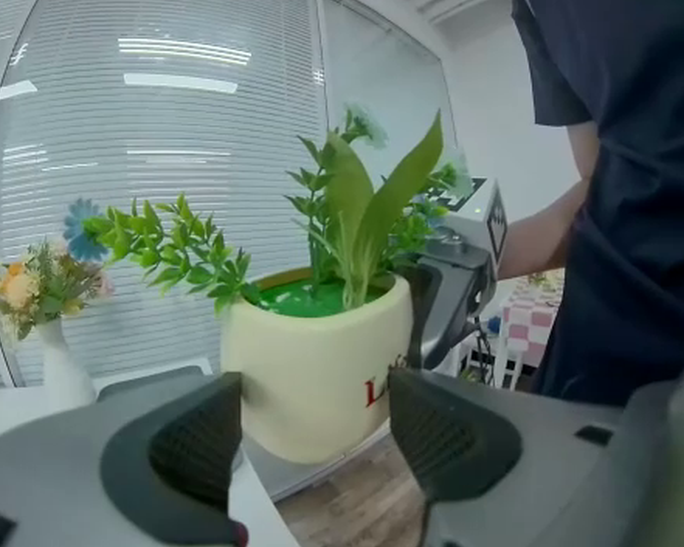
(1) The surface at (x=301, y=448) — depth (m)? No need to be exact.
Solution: 0.09
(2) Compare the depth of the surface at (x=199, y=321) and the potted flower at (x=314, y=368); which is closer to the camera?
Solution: potted flower at (x=314, y=368)
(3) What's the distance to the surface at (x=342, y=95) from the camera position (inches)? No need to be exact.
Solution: 30
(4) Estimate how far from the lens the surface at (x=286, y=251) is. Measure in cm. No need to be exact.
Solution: 68
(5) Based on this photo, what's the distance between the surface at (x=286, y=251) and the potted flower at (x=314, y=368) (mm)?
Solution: 630
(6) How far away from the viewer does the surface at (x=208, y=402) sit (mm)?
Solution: 61
